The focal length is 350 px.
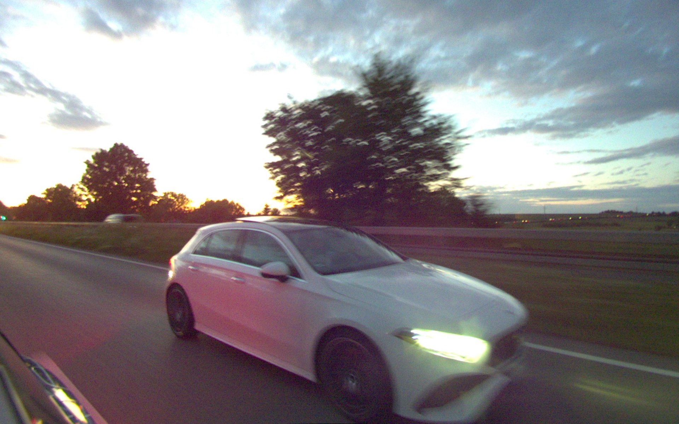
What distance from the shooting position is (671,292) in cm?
498

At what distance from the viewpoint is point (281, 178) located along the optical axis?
28663mm

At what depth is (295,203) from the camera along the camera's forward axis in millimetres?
30346

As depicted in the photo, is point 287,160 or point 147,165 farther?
point 147,165

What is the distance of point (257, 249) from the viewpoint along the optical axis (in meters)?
5.49

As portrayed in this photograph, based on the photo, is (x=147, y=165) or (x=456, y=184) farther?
(x=147, y=165)

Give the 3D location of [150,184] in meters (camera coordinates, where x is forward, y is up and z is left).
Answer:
(60.38, 4.35, 31.43)

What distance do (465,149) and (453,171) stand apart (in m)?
1.87

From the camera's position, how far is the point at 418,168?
20203 millimetres

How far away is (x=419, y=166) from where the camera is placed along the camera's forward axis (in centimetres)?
2023

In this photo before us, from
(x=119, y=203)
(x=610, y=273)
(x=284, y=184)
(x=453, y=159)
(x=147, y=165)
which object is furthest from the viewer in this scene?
(x=147, y=165)

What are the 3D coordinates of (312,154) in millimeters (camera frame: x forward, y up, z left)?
(29031, 4505, 1767)

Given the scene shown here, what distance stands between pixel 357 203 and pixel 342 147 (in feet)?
15.4

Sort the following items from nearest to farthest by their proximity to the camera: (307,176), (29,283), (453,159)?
(29,283)
(453,159)
(307,176)

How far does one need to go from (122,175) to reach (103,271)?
2073 inches

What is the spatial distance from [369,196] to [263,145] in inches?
390

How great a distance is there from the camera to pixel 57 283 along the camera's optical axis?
8042 millimetres

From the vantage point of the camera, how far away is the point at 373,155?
19606 mm

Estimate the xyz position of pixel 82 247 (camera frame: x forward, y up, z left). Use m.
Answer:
(17.20, -1.72, 12.28)

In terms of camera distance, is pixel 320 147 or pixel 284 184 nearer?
pixel 320 147

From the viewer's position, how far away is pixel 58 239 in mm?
21134

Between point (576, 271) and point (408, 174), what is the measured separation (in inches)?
553

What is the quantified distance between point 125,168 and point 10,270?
51.7 meters
